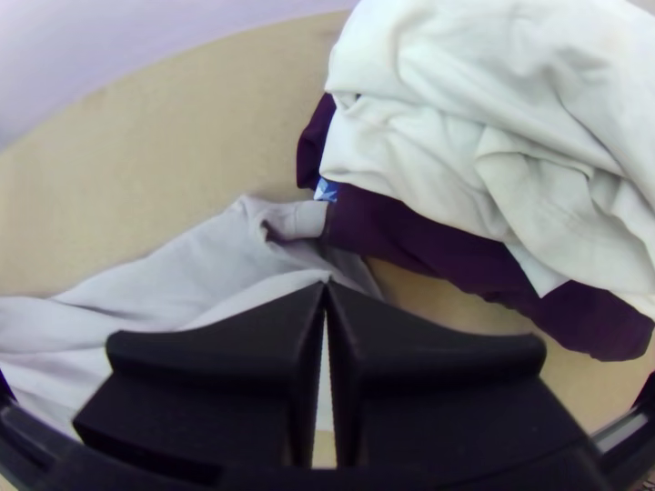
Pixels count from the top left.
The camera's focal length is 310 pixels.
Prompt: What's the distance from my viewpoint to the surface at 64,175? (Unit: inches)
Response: 11 inches, roughly.

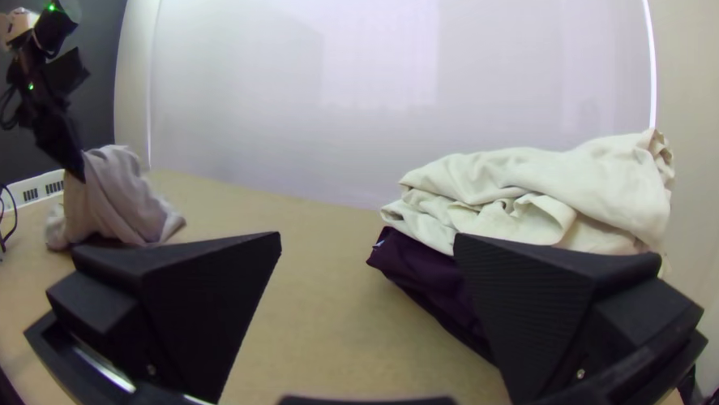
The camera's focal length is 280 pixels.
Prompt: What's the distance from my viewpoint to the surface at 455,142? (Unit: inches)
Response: 24 inches, roughly.

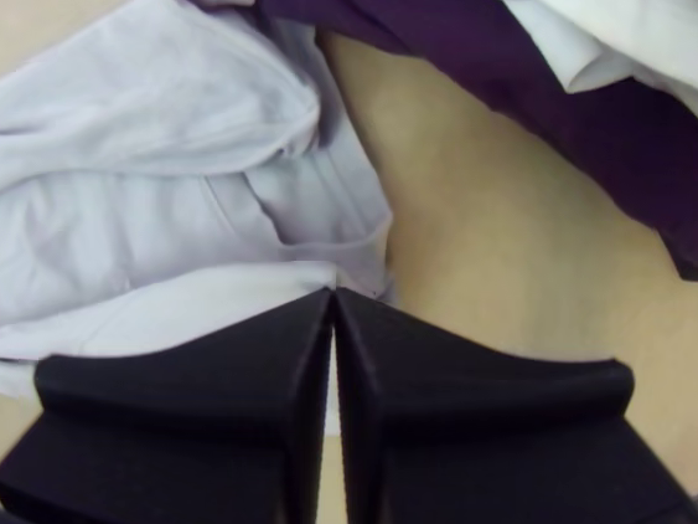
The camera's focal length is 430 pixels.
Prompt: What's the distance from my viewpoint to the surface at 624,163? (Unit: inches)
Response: 6 inches, roughly.

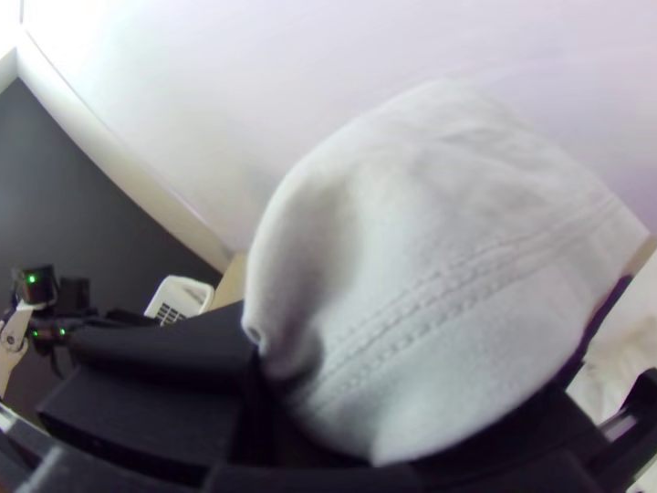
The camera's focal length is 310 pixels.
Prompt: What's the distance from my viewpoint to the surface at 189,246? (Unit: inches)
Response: 66 inches, roughly.

